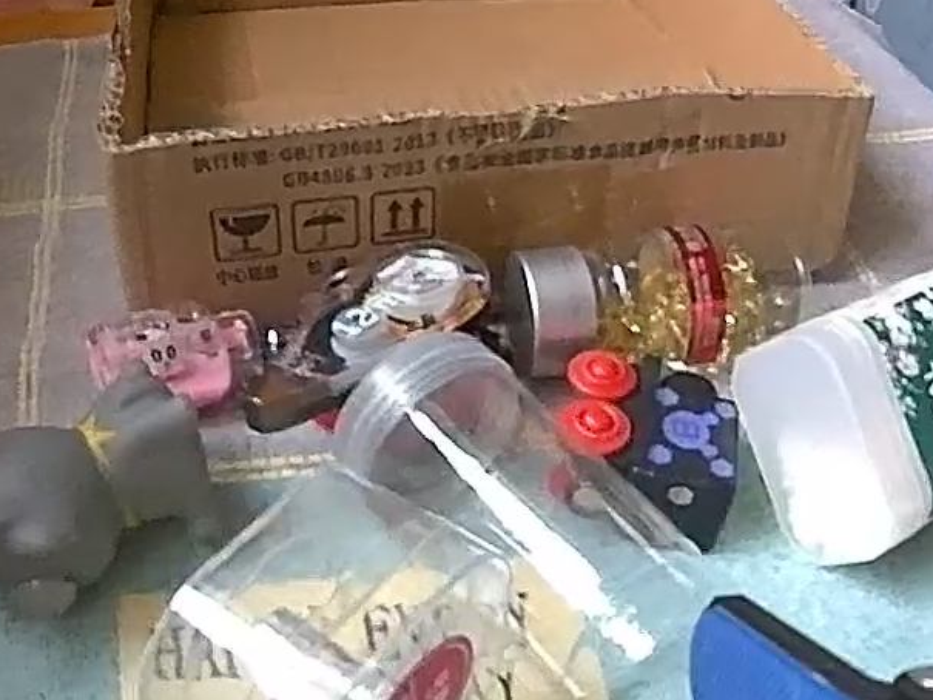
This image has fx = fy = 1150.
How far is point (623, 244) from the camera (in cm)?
36.5
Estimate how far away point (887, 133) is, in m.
0.479
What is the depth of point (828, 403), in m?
0.276
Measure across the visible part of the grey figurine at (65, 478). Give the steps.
True size: about 4.0 cm
Edges: (38, 426), (109, 562)
Apparent size = sqrt((109 - 38)^2 + (562 - 426)^2) = 153 px
